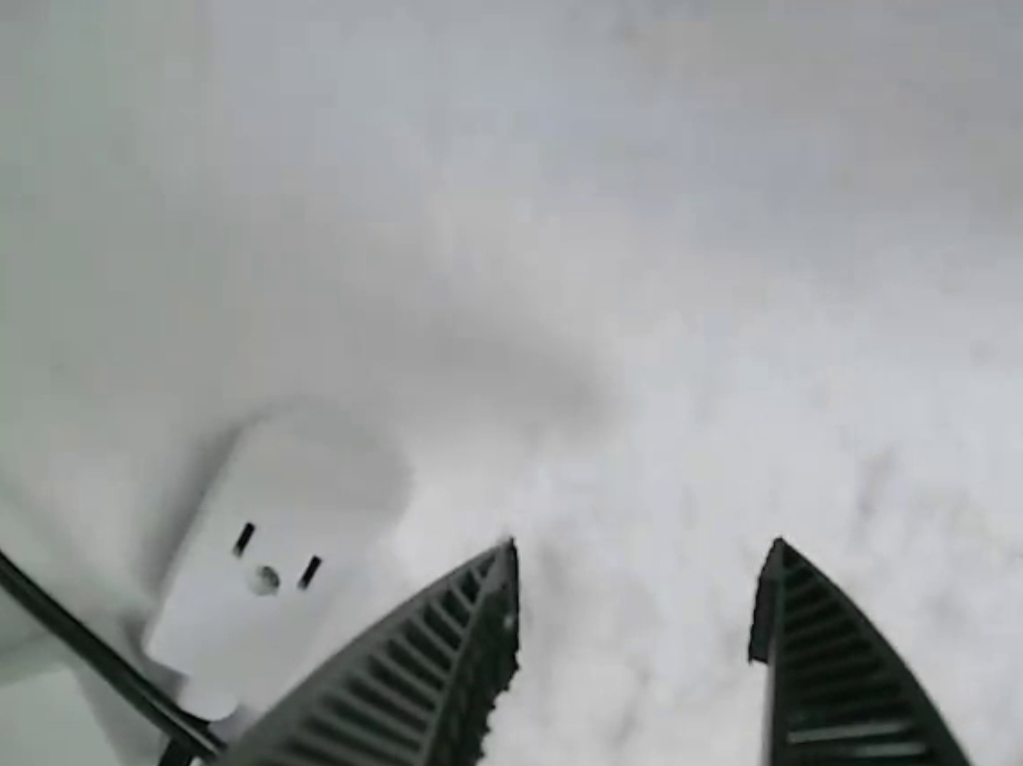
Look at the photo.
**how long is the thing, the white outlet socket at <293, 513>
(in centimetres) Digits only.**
5.0

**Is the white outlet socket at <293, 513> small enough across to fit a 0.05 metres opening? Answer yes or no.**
Yes

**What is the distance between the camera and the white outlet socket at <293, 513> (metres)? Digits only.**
0.134

